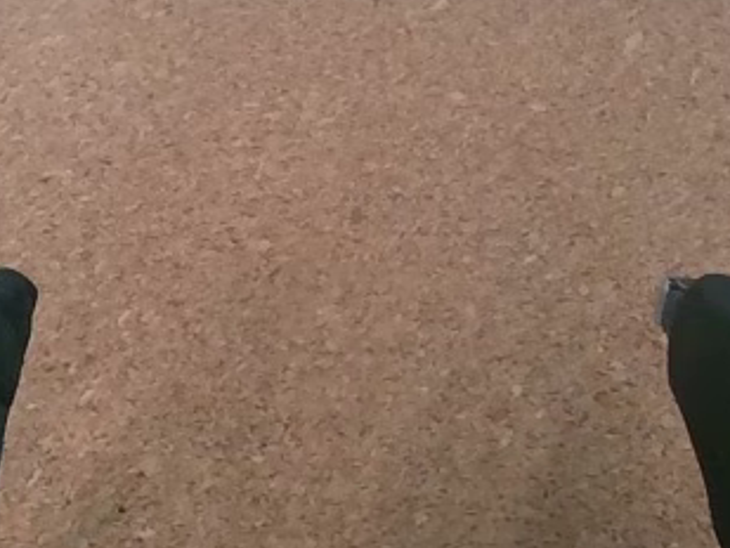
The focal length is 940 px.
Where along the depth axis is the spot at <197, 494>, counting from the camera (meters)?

Around 0.163 m

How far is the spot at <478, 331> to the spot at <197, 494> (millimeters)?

Around 60 mm

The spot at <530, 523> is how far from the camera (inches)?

Around 6.2 in

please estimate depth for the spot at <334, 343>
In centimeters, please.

Around 18.1 cm

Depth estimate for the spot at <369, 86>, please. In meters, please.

Around 0.225 m

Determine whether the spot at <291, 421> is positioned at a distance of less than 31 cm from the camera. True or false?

True

